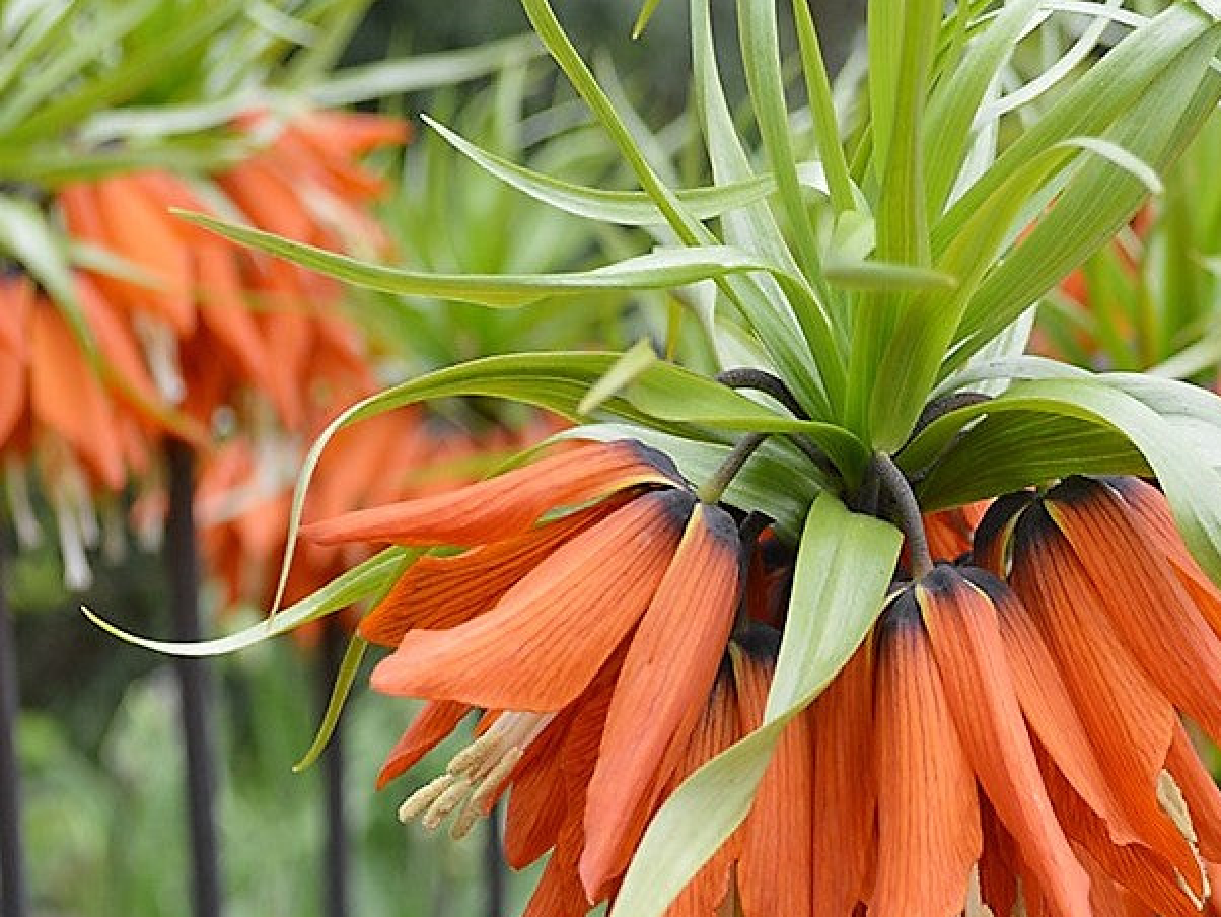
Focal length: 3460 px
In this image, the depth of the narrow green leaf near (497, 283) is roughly 42cm.
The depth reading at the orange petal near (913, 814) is 42cm.
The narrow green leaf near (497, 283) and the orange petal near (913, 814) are 8cm apart.
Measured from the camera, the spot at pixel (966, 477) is 45cm away.
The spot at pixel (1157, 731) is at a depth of 43cm.
